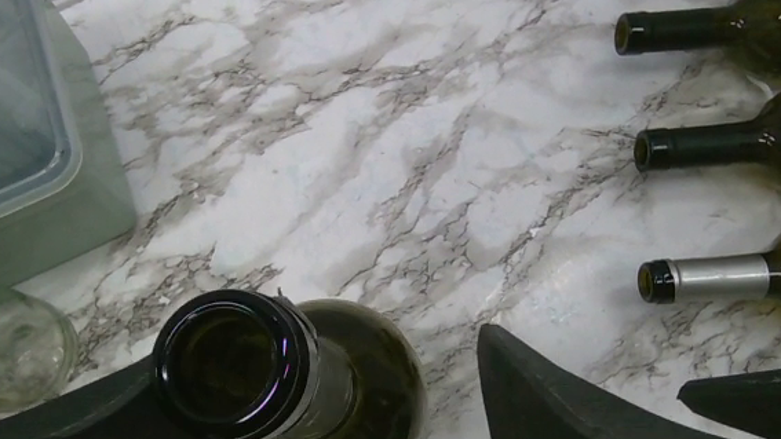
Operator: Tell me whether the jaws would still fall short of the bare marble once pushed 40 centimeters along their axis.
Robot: no
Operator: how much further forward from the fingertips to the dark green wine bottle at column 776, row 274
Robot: About 12.4 centimeters along the axis.
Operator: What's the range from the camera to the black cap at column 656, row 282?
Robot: About 33.3 centimeters from the camera.
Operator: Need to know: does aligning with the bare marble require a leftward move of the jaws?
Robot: no
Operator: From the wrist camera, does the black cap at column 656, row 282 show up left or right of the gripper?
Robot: I'm going with right.
